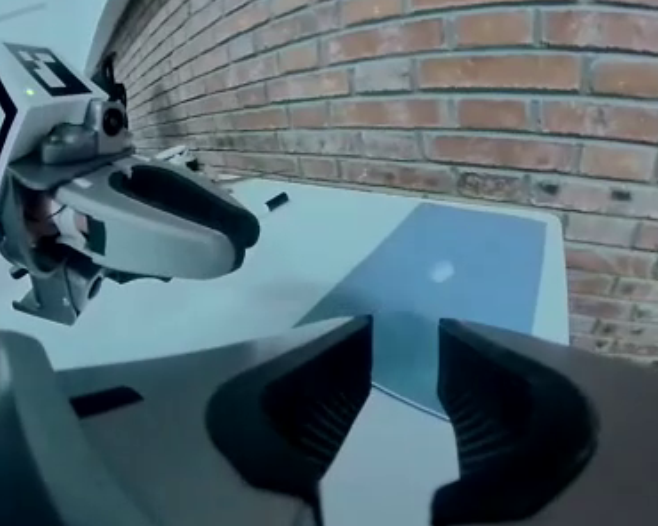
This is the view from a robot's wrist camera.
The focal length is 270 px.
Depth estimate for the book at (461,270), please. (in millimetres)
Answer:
I'd say 221 millimetres.
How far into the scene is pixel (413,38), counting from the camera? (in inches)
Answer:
Looks like 11.3 inches.
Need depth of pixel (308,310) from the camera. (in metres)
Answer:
It's roughly 0.244 metres from the lens.
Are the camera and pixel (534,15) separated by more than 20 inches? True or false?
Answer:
False.
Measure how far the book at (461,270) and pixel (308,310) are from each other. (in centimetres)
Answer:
roughly 13.7 centimetres
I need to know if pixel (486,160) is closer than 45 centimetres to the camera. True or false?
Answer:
True.
